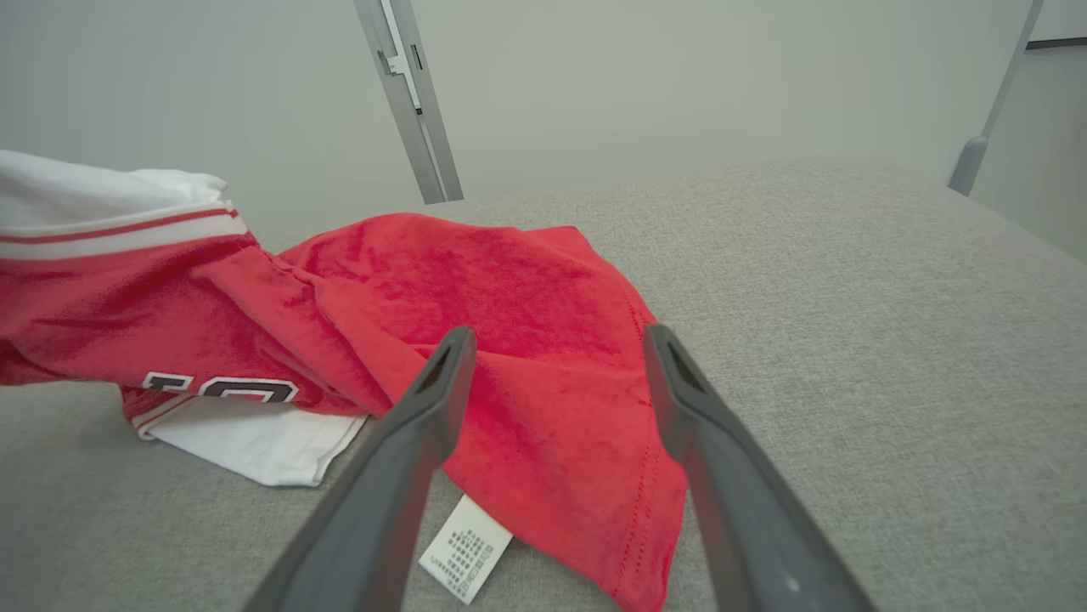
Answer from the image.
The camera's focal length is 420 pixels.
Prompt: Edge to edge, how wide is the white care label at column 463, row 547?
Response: I'd estimate 0.027 meters.

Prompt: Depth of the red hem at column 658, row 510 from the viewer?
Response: Depth: 0.153 meters.

